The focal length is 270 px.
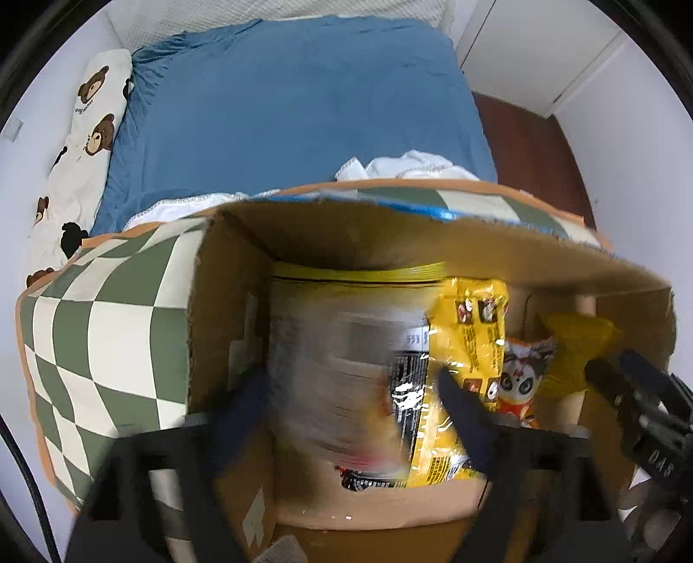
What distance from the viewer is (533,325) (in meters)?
0.182

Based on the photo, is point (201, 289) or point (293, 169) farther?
point (293, 169)

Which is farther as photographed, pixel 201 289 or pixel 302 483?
pixel 302 483

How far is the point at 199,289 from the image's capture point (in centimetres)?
7.8

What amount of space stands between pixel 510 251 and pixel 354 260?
0.079 m

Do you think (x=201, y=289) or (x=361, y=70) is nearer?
(x=201, y=289)

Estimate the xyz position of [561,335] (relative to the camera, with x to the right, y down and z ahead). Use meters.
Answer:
(0.168, 0.034, 0.159)

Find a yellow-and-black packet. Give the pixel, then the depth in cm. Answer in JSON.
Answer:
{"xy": [468, 347], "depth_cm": 14.8}

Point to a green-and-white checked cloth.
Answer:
[108,325]

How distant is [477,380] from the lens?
5.69 inches

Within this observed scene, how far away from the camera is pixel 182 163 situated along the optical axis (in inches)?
21.43

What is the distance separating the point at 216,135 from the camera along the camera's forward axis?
1.823 feet

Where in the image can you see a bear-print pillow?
[87,130]

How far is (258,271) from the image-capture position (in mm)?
132

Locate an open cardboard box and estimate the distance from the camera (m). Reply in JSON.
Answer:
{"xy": [225, 303], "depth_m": 0.097}

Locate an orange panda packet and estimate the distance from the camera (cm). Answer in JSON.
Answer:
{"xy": [520, 381], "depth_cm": 15.4}

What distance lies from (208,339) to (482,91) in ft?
6.242

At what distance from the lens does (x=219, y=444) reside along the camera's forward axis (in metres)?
0.066

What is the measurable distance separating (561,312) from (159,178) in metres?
0.849

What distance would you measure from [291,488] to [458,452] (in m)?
0.137

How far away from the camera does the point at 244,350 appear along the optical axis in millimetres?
119

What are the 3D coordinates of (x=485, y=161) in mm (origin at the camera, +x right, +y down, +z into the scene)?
(373, -361, 594)
